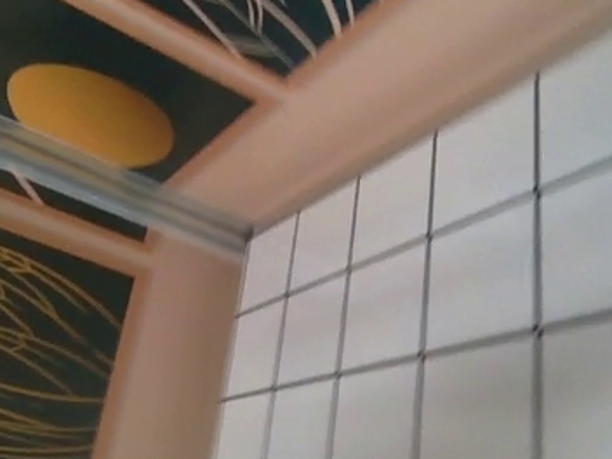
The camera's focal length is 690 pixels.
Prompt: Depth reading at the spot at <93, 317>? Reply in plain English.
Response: Approximately 0.758 meters.

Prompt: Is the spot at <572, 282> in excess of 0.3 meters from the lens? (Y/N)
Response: Y

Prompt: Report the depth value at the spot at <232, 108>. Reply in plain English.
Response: The spot at <232, 108> sits about 0.675 meters away.

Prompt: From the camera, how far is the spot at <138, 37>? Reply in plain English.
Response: The spot at <138, 37> sits about 0.601 meters away.

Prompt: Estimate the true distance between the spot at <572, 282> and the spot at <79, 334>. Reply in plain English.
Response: That's roughly 0.523 meters.

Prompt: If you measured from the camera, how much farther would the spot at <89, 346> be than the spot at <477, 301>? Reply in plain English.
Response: 0.251 meters, approximately.

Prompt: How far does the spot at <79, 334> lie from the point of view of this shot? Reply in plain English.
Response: 0.742 meters or so.

